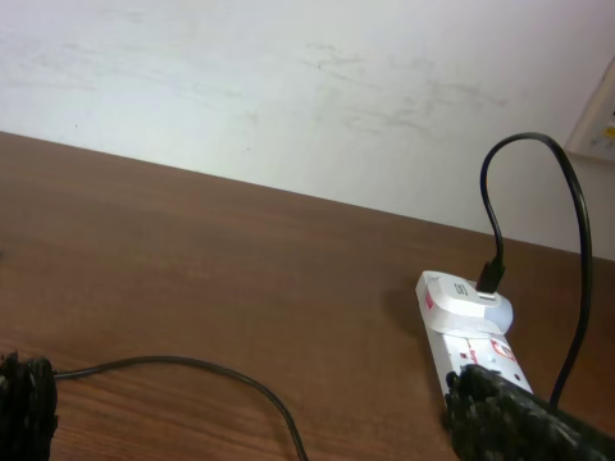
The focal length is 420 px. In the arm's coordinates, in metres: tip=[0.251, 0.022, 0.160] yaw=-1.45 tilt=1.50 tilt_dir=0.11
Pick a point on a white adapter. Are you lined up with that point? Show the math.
White adapter: pixel (465, 314)
Spot straight below the gripper: below the picture
Error right in the picture ≈ 0.189 m
Error up in the picture ≈ 0.200 m
Picture right, in the arm's axes = (cos(yaw), sin(yaw)) = (cos(-1.45), sin(-1.45)) = (0.121, -0.993)
Picture up, in the arm's axes = (-sin(yaw), cos(yaw)) = (0.993, 0.121)
Move = error right × picture right + error up × picture up = 0.189 × (0.121, -0.993) + 0.200 × (0.993, 0.121) = (0.221, -0.163) m
Target = tip + move = (0.251, 0.022) + (0.221, -0.163) = (0.472, -0.141) m
Length of the move = √(0.221² + (-0.163)²) = 0.275 m
Lined up (within 0.02 m)? 0.275 ≥ 0.02, so no
